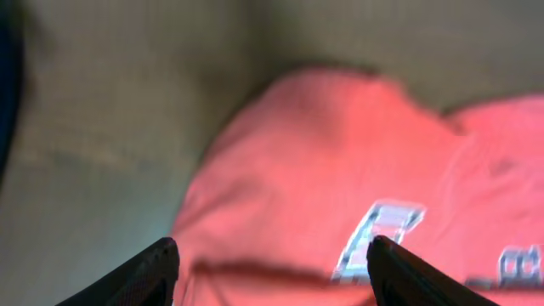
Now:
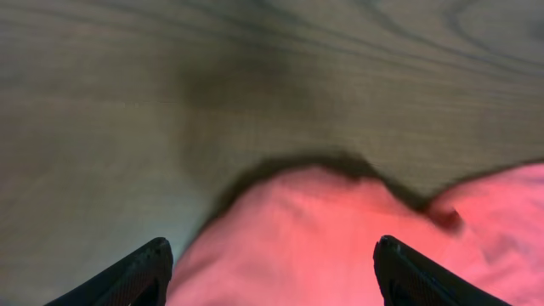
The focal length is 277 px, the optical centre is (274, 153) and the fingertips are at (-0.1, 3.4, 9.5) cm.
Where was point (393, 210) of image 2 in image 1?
[411, 116]
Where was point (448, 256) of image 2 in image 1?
[456, 163]
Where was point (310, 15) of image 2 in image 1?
out of view
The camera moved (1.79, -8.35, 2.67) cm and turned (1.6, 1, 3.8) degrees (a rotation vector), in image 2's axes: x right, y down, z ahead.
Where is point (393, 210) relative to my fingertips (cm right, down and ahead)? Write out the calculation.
Same point in image 1: (411, 116)
Lens distortion: small
Corrected for the turn = (411, 116) rotated by (-1.6, -1, -3.8) degrees = (402, 115)
Shift in y = 115 - 210 = -95 px
Pixels from centre = 115 - 153 = -38 px
Depth = (focal length * move down - pixels from centre * move ahead) / shift = (277 * (-8.35) - (-38) * 2.67) / (-95) = (-2312.95 - (-101.46)) / (-95) = -2211.49 / (-95) = 23.3 cm
Right of the camera = (x - centre x) * depth / focal length = (393 - 274) * 23.3 / 277 = 10.0 cm
Down from the camera = (y - centre y) * depth / focal length = (210 - 153) * 23.3 / 277 = 4.8 cm
Offset = (right, down, depth) - fingertips = (10.0, 4.8, 23.3) - (-0.1, 3.4, 9.5) = (10.1, 1.4, 13.8) cm
Between the fingers? no
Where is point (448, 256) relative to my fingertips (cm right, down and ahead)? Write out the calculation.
Same point in image 1: (456, 163)
Lens distortion: small
Corrected for the turn = (456, 163) rotated by (-1.6, -1, -3.8) degrees = (450, 159)
Shift in y = 159 - 256 = -97 px
Pixels from centre = 159 - 153 = 6 px
Depth = (focal length * move down - pixels from centre * move ahead) / shift = (277 * (-8.35) - 6 * 2.67) / (-97) = (-2312.95 - 16.02) / (-97) = -2328.97 / (-97) = 24.0 cm
Right of the camera = (x - centre x) * depth / focal length = (448 - 274) * 24.0 / 277 = 15.1 cm
Down from the camera = (y - centre y) * depth / focal length = (256 - 153) * 24.0 / 277 = 8.9 cm
Offset = (right, down, depth) - fingertips = (15.1, 8.9, 24.0) - (-0.1, 3.4, 9.5) = (15.2, 5.5, 14.5) cm
Between the fingers? no
